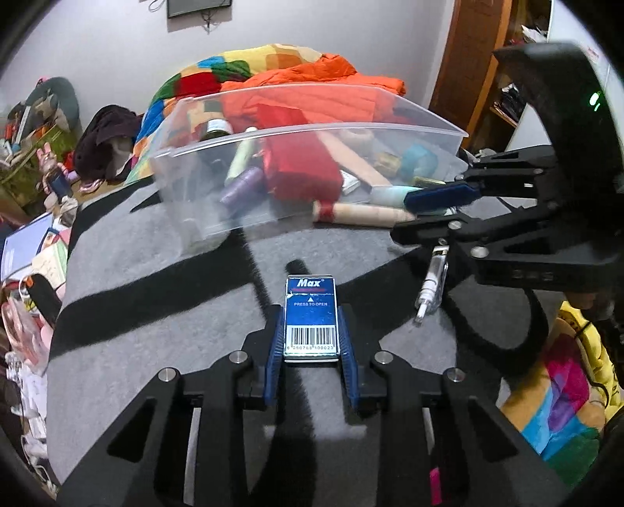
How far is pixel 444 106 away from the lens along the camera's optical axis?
176.2cm

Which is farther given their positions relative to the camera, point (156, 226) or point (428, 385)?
point (156, 226)

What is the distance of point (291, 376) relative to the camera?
107 millimetres

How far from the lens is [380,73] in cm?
161.8

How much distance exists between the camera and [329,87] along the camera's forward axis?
24.6 cm

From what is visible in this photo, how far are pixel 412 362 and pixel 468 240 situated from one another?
0.235 feet

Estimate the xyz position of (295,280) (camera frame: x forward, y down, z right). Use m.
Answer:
(0.134, 0.017, -0.010)

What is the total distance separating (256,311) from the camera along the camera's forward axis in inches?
5.13

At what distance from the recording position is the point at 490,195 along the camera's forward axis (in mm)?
138

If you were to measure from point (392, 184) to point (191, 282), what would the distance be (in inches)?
6.96

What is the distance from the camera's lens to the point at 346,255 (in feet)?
0.53

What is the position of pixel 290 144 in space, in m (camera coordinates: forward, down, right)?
(0.134, -0.065, -0.013)

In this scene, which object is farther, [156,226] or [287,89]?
[287,89]

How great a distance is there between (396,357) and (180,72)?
0.97 metres

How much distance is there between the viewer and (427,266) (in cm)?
15.7

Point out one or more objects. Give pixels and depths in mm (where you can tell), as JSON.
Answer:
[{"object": "small blue Max box", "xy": [311, 316], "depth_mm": 119}, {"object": "colourful blanket", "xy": [187, 81], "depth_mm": 557}, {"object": "orange jacket", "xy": [320, 78], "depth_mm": 549}, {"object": "wooden door", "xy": [468, 58]}, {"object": "clear plastic bin", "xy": [194, 171]}, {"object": "small clear bottle", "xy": [431, 284]}]

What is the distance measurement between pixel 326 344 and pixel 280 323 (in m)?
0.03

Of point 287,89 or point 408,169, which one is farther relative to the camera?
point 287,89
